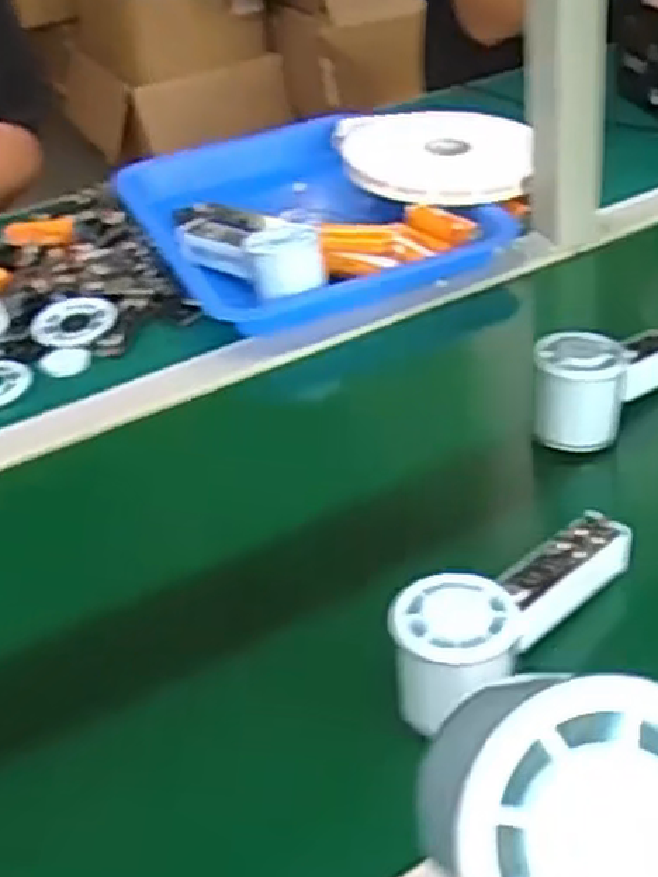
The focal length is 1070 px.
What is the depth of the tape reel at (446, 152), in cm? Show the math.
Opposite edges: (339, 156), (533, 156)
Real size ≈ 17.5 cm
Apparent size = 533 − 339 = 194 px
Depth = focal length × real size ÷ apparent size = 1070 × 17.5 ÷ 194 = 96.5 cm
